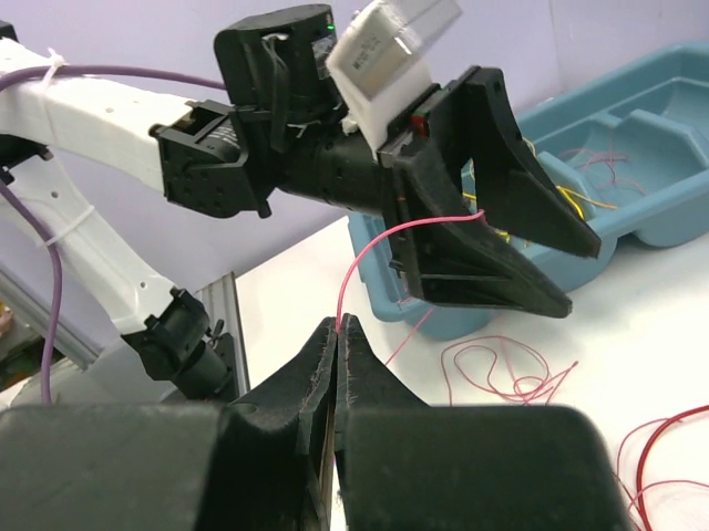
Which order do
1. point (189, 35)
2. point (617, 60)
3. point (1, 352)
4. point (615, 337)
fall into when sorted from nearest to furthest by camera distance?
1. point (615, 337)
2. point (189, 35)
3. point (617, 60)
4. point (1, 352)

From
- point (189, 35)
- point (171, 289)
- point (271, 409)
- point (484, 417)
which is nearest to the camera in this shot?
point (484, 417)

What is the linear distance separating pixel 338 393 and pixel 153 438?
0.052 metres

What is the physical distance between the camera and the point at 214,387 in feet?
1.806

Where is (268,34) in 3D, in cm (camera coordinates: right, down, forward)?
(-4.6, -12.3, 22.7)

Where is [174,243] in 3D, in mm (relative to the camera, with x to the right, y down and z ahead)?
(-322, -44, 772)

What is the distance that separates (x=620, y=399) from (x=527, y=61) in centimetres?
66.5

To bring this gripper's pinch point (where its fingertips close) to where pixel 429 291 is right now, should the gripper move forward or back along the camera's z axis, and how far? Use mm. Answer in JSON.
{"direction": "forward", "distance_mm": 101}

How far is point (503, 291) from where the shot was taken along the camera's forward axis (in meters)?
0.226

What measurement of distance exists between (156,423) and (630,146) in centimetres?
64.1

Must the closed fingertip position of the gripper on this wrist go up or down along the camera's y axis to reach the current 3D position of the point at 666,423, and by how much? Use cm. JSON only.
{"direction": "down", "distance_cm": 9.5}

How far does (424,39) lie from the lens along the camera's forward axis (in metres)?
0.180

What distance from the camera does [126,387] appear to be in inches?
26.32

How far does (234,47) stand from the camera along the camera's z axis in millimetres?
242

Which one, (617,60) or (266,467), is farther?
(617,60)

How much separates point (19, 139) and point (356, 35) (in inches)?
14.27

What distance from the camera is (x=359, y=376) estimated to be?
9.0 centimetres

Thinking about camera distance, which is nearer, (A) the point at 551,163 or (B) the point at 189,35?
(A) the point at 551,163

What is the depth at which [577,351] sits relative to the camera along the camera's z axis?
399 millimetres

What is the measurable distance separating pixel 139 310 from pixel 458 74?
0.642m

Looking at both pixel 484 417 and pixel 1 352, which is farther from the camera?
pixel 1 352

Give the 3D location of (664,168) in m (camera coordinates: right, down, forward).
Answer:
(0.352, -0.114, 0.494)

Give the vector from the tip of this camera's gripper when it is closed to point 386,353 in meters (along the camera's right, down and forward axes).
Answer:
(0.039, 0.078, 0.351)

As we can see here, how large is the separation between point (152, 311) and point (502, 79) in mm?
411

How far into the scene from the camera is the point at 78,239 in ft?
1.398

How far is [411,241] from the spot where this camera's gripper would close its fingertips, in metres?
0.090

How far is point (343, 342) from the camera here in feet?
0.371
